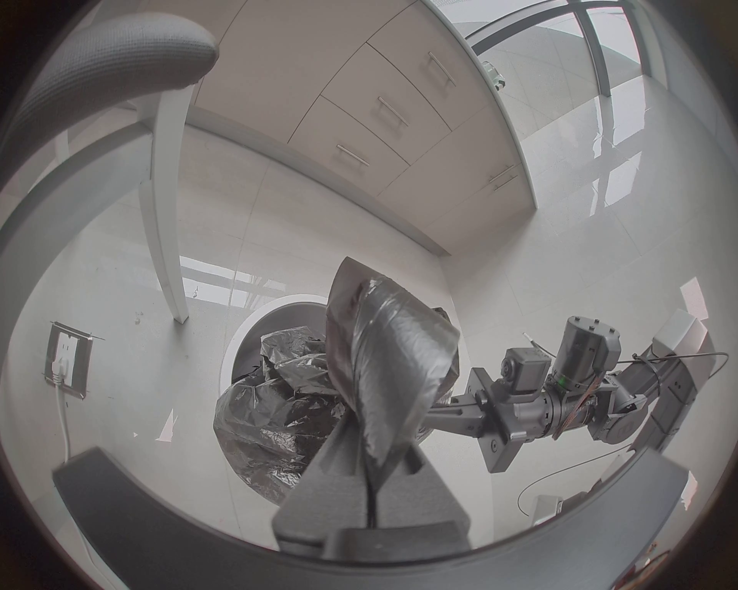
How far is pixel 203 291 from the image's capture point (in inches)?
14.16

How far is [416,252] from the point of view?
4.077 feet

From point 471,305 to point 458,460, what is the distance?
0.90 meters

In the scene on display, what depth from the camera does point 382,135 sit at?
2.011 ft

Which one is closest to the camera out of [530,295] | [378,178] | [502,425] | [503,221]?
[502,425]

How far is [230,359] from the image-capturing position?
166mm

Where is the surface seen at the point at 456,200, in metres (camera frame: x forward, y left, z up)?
(0.926, -0.459, 0.494)

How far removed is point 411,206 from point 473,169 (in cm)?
35.4

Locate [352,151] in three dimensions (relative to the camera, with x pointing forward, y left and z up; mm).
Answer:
(662, 62, 554)

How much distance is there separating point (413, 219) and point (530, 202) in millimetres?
762

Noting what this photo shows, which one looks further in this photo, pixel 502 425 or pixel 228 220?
pixel 228 220

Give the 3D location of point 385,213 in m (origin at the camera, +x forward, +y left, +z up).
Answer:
(1.038, -0.093, 0.446)

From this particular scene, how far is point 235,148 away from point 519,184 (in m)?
1.34

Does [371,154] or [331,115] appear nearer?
[331,115]

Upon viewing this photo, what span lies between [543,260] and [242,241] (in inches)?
55.30

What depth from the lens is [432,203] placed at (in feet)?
3.07

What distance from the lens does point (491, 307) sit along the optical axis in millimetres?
1098

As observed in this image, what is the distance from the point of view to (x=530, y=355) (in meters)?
0.14

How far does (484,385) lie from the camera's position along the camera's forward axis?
16.4 centimetres

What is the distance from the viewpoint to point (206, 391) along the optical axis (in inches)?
11.45

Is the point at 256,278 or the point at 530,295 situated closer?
the point at 256,278

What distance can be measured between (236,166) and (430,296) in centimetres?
109.8

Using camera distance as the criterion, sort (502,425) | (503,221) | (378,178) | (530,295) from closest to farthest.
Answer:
(502,425), (378,178), (530,295), (503,221)
